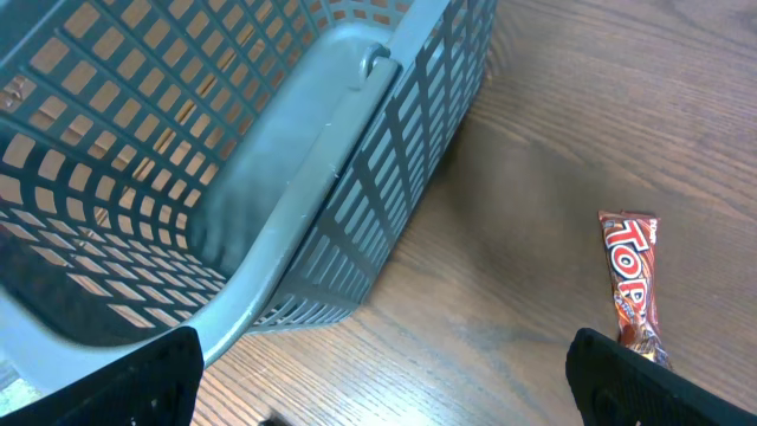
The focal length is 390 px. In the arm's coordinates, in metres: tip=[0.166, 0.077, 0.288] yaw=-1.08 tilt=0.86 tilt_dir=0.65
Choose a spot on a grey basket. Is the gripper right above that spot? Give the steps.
Grey basket: at (227, 128)
Spot straight below the gripper: (436, 367)
Offset right in the picture ≈ -0.224 m
Offset up in the picture ≈ 0.253 m
Picture right, in the arm's axes = (cos(yaw), sin(yaw)) = (cos(-1.08), sin(-1.08)) = (0.471, -0.882)
Picture up, in the arm's axes = (-sin(yaw), cos(yaw)) = (0.882, 0.471)
Move = offset right × picture right + offset up × picture up = -0.224 × (0.471, -0.882) + 0.253 × (0.882, 0.471) = (0.118, 0.317) m
Target = tip + move = (0.166, 0.077) + (0.118, 0.317) = (0.284, 0.394) m
Distance to move = √(0.118² + 0.317²) = 0.338 m
Lined up (within 0.02 m)? 0.338 ≥ 0.02, so no
